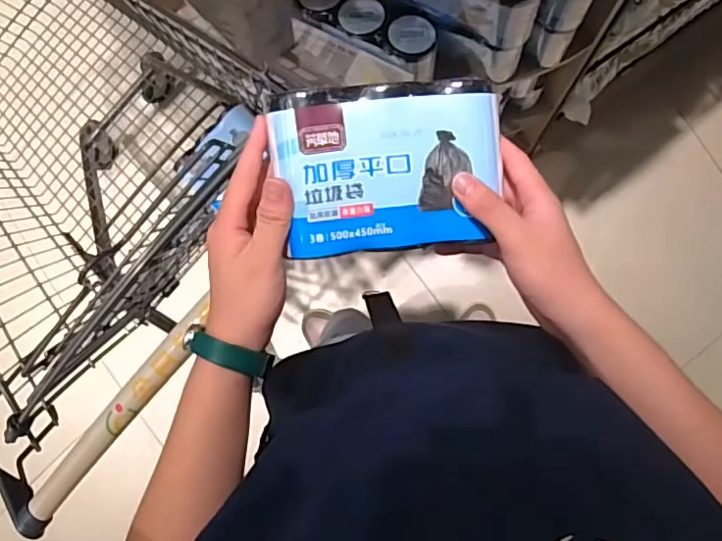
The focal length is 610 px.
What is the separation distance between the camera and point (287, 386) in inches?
21.36

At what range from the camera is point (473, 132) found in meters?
0.405

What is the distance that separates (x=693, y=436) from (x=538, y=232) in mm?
167

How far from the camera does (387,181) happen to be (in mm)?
404

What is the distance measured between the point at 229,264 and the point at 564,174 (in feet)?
3.539

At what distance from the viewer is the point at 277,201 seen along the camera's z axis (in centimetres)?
39.7

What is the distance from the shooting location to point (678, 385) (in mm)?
350

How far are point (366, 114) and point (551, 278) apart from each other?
0.161 metres

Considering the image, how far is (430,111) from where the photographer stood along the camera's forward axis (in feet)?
1.300

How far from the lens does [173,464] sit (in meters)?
0.383

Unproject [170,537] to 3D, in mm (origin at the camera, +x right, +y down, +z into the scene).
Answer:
(-127, 174, 358)

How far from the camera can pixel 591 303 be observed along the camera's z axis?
1.233ft

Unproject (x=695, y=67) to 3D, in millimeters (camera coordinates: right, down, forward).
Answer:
(784, -518, 1226)

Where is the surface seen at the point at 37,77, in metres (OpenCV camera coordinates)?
(-0.605, -0.399, 1.002)

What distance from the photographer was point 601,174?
130.6 centimetres
